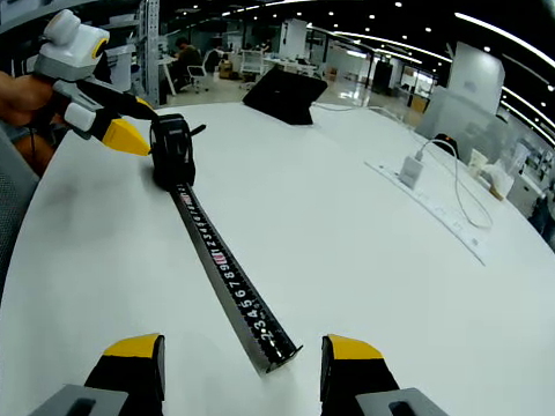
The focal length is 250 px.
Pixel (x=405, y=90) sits 476cm from the camera.
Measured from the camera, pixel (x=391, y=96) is 482cm away.
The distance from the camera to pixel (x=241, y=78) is 463cm.
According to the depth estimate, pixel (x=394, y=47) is 466cm from the camera.
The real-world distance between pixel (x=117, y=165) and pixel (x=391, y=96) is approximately 593cm.
